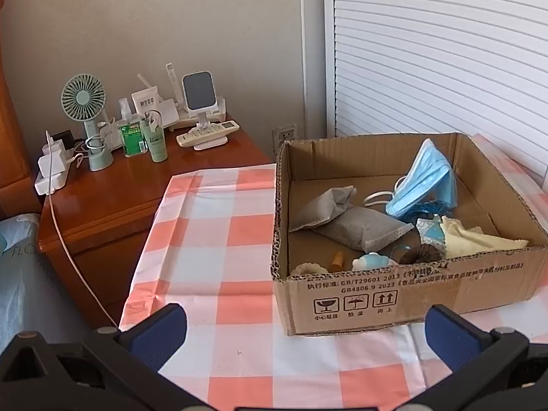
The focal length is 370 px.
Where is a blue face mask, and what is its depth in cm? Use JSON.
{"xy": [426, 180], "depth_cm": 38.3}
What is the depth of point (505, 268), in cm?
28.6
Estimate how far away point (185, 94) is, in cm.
71.7
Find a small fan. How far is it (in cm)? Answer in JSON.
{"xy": [83, 101], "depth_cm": 64.4}
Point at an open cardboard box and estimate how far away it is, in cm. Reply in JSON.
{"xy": [409, 289], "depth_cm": 29.1}
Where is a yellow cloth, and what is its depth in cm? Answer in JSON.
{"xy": [473, 239], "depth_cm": 33.8}
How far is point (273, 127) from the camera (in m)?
1.126
